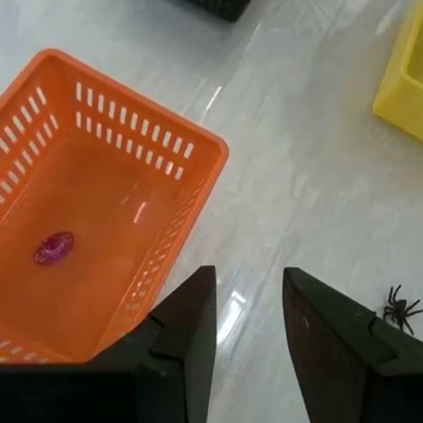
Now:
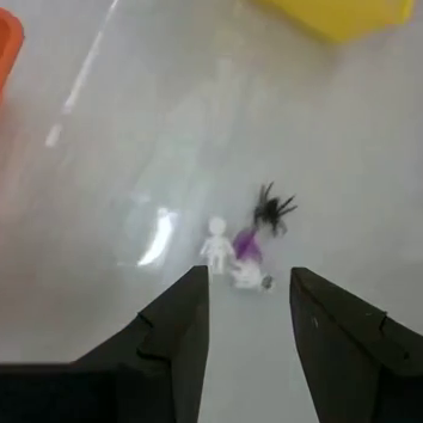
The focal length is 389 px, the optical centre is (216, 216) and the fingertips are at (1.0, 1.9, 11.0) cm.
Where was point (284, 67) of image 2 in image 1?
[412, 180]
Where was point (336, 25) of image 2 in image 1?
out of view
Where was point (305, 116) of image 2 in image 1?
out of view
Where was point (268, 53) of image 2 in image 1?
[398, 167]
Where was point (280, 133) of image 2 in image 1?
[407, 238]
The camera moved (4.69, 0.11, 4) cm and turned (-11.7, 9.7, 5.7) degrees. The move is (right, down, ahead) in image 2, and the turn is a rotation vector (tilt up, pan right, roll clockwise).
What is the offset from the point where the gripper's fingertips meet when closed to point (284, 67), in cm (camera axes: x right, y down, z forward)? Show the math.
Same point in image 1: (412, 180)
Lens distortion: small
With the camera's turn undone = (412, 180) rotated by (11.7, -9.7, -5.7) degrees = (334, 86)
Parallax in x = 334 - 284 = 50 px
Pixels from centre = 334 - 216 = 118 px
Depth = (focal length × move right - pixels from centre × move ahead) / parallax = (389 × 4.69 - 118 × 4) / 50 = (1824.41 - 472) / 50 = 1352.41 / 50 = 27.0 cm
Right of the camera = (x - centre x) × depth / focal length = (284 - 216) × 27.0 / 389 = 4.7 cm
Down from the camera = (y - centre y) × depth / focal length = (67 - 216) × 27.0 / 389 = -10.3 cm
Offset = (right, down, depth) - fingertips = (4.7, -10.3, 27.0) - (1.0, 1.9, 11.0) = (3.7, -12.2, 16.0) cm
Between the fingers? no
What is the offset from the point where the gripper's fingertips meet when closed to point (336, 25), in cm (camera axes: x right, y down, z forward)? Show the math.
Same point in image 1: out of view, so can't triangulate
Estimated depth ≈ 26.5 cm
Right of the camera ≈ 8.3 cm
Down from the camera ≈ -13.2 cm
Offset = (right, down, depth) - fingertips = (8.3, -13.2, 26.5) - (1.0, 1.9, 11.0) = (7.3, -15.1, 15.5) cm
Between the fingers? no
